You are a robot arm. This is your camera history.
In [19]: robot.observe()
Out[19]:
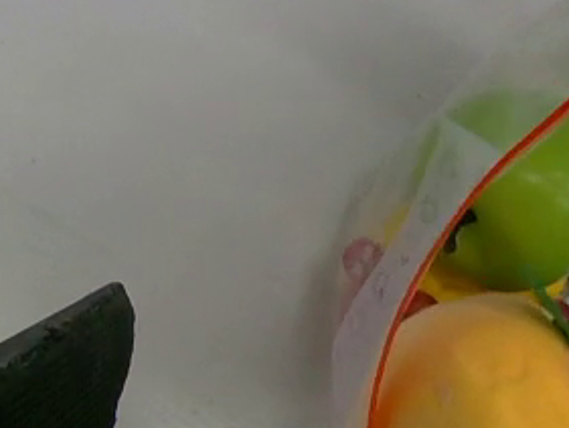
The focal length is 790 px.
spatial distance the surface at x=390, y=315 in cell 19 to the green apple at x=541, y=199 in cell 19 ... 88 millimeters
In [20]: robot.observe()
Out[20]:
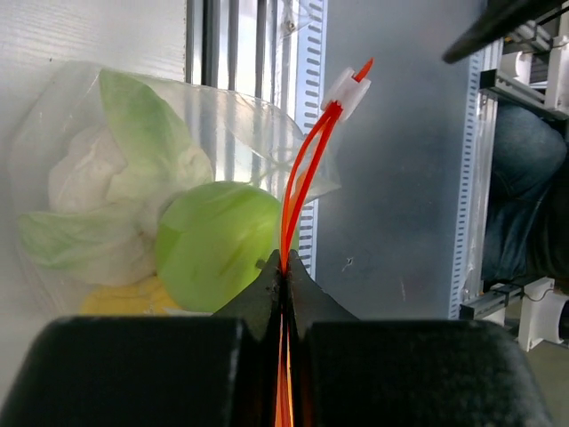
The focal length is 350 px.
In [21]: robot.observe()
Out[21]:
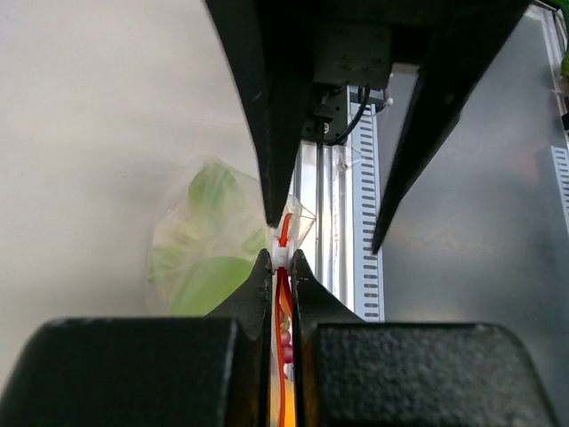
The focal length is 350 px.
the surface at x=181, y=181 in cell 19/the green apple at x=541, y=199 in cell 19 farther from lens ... the surface at x=181, y=181 in cell 19
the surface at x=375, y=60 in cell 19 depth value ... 443 millimeters
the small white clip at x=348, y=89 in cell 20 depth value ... 115 millimeters
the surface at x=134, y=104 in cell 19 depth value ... 412 millimeters
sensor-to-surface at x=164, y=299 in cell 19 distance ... 380 millimeters
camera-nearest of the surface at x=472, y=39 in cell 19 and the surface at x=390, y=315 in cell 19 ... the surface at x=390, y=315 in cell 19
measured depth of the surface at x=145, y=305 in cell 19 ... 378 millimeters
